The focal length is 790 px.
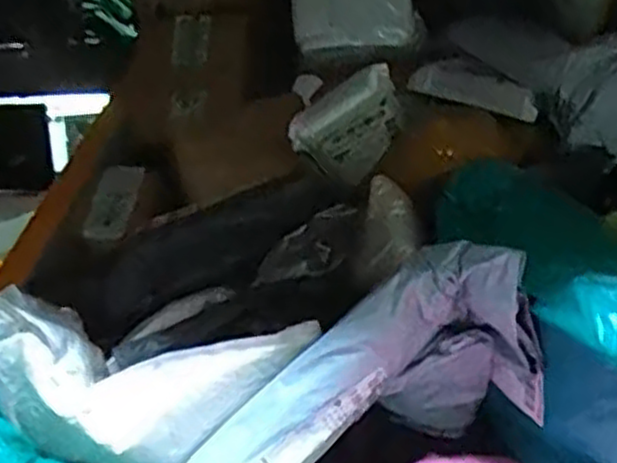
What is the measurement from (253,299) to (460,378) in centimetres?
17.9

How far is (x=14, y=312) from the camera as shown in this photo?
54.9 centimetres

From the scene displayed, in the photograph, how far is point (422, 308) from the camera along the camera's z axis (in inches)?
21.68

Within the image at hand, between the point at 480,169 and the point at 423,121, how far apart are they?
16.7 cm

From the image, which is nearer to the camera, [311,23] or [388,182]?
[388,182]

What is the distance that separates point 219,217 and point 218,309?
8.5 centimetres

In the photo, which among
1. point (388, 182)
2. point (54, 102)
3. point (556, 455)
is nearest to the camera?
point (556, 455)

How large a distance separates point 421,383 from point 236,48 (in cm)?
42.3

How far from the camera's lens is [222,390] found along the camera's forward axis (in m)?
0.561

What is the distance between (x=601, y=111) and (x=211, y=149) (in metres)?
0.348

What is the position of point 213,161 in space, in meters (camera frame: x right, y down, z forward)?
(-0.087, -0.064, 0.733)

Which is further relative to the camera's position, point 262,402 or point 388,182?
point 388,182

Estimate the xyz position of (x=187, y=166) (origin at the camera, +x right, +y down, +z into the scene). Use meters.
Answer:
(-0.110, -0.059, 0.728)

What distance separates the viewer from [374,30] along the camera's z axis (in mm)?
807

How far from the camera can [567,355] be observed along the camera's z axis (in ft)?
1.667

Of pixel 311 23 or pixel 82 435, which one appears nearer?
pixel 82 435

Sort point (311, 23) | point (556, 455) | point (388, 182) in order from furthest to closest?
point (311, 23) → point (388, 182) → point (556, 455)

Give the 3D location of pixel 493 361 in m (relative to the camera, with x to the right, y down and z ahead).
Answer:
(0.146, 0.103, 0.617)

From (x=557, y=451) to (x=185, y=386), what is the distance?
264 millimetres

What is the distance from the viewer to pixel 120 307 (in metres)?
0.652

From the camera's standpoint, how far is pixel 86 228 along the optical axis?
746mm

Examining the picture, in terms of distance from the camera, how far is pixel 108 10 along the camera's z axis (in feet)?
8.513

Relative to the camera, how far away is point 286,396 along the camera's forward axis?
552mm
